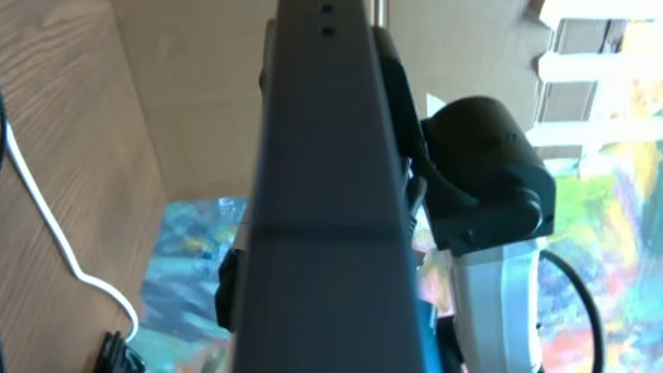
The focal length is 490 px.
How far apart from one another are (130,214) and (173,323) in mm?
548

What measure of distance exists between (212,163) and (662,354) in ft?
4.67

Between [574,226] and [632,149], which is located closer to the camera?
[632,149]

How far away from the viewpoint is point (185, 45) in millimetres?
819

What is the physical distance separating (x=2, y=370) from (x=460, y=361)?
1.287 ft

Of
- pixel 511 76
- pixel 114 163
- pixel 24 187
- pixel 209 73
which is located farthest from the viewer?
pixel 511 76

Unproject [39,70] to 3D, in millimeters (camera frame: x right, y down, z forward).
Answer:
(-325, -130, 516)

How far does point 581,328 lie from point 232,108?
1.13 meters

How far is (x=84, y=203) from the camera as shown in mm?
590

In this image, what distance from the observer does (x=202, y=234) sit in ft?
3.45

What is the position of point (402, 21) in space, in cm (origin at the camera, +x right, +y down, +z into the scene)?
(11.6, -27.4, 83.8)

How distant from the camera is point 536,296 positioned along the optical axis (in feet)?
1.15

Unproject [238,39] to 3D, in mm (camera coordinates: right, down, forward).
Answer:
(-159, -248, 823)

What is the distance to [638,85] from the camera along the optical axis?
0.96 metres

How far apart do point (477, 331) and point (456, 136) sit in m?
0.16

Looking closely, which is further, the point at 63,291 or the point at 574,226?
the point at 574,226

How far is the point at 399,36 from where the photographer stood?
85.1 cm

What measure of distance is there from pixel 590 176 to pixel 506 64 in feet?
1.16

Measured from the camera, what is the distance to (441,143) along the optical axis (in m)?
0.29

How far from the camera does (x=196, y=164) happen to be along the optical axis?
946 mm

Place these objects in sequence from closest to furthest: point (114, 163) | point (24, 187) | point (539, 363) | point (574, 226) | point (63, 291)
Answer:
point (539, 363) < point (24, 187) < point (63, 291) < point (114, 163) < point (574, 226)

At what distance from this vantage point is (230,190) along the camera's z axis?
0.99 meters

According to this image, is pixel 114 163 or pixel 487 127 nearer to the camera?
pixel 487 127
